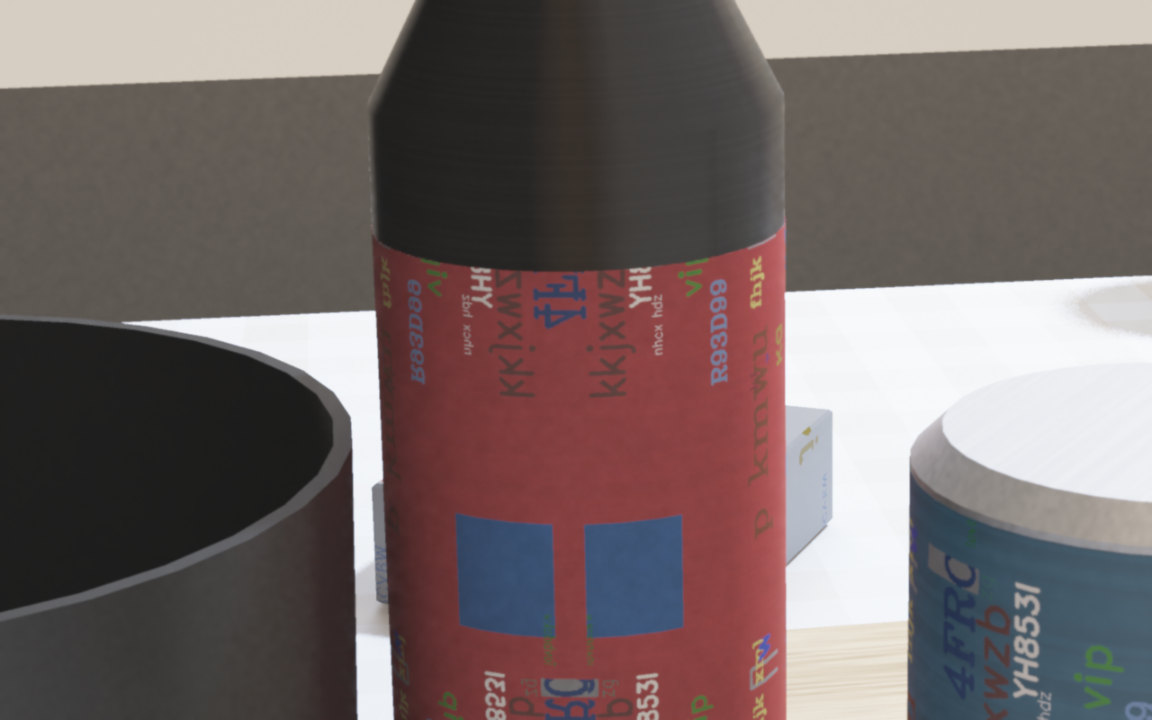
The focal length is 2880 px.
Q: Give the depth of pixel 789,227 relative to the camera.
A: Maybe 381.8 cm.
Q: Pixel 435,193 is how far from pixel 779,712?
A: I get 10.9 cm.
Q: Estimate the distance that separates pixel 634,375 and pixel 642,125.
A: Estimated: 3.9 cm.
